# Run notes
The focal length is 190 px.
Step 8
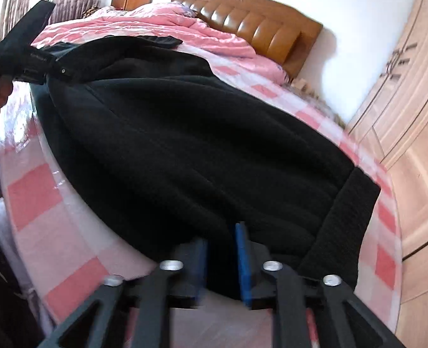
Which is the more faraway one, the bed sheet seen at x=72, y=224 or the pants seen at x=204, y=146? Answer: The pants, it's more distant.
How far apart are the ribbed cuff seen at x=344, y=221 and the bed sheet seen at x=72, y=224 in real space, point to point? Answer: Roughly 224 mm in a straight line.
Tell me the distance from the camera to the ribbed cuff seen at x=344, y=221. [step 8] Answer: 144 mm, roughly.
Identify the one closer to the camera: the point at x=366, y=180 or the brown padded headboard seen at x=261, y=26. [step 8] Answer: The point at x=366, y=180, I think.
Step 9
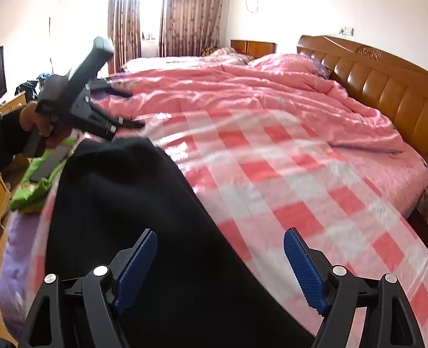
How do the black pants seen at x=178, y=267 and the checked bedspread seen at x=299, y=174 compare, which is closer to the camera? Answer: The black pants sit closer.
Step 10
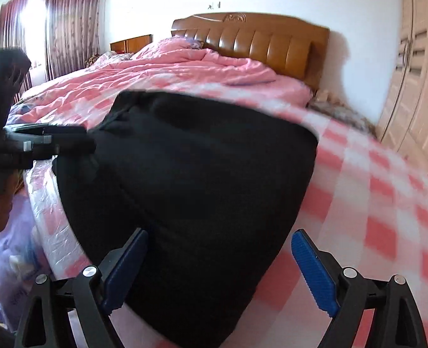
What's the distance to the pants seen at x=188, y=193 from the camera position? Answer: It's about 142 mm away.
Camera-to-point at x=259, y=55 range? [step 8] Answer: Somewhere near 1328 mm.
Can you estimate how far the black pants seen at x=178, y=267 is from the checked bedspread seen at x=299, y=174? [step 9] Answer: 247 mm
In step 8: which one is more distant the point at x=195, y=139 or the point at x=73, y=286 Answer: That would be the point at x=195, y=139.
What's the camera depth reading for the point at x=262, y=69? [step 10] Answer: 1215 mm.
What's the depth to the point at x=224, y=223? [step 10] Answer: The point at x=224, y=223 sits about 120 mm away.
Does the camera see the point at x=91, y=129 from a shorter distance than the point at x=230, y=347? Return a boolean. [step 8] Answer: false
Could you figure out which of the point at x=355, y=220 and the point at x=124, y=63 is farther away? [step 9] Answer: That's the point at x=124, y=63.
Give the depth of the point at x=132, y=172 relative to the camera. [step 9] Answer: Maybe 272 mm.
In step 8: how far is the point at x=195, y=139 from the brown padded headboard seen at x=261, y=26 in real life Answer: About 1716 mm, straight-line.
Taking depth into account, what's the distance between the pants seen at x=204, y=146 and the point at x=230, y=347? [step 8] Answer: Somewhere around 156 mm.
